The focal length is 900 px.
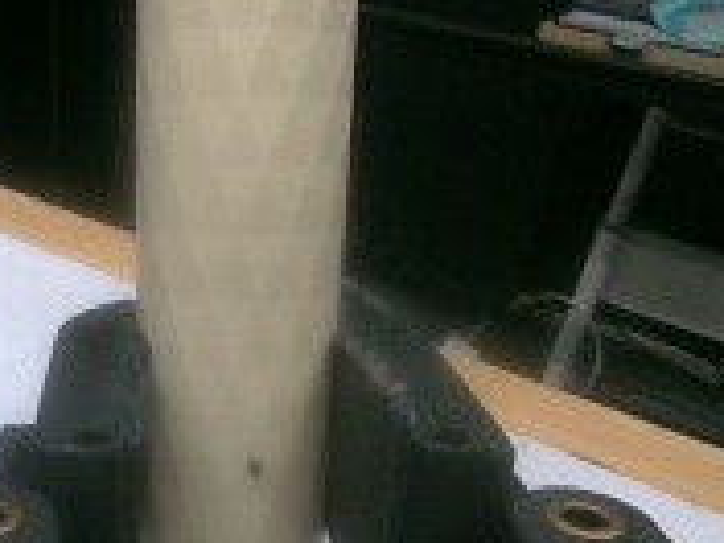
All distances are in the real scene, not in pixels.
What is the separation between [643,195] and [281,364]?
5.509 ft

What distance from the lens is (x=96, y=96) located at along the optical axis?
1.503m

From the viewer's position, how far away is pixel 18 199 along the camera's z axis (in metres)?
0.665

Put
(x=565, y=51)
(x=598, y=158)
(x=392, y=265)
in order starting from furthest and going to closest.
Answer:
(x=392, y=265) → (x=598, y=158) → (x=565, y=51)

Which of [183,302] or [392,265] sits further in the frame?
[392,265]

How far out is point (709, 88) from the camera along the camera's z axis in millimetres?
1106

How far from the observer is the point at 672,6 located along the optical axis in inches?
52.53

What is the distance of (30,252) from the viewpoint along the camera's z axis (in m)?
0.556

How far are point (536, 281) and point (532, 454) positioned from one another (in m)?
1.391

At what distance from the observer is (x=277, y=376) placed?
0.302ft

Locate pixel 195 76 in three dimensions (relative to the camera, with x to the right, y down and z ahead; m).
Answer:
(-0.016, -0.019, 0.088)

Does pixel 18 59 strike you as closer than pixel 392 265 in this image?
Yes

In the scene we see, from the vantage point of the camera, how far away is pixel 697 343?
1754 millimetres

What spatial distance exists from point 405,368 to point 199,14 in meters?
0.040

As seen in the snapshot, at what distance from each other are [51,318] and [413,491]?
0.449 meters

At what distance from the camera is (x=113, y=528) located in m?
0.073

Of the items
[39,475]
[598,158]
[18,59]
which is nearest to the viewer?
[39,475]

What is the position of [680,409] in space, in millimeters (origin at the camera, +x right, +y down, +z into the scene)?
(563, 256, 1776)

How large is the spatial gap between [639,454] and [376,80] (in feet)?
5.018

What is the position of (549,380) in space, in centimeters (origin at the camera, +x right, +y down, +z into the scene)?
(34.3, 21.1, 181.0)

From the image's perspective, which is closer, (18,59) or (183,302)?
(183,302)

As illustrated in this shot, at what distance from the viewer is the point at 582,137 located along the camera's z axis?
172.8 centimetres
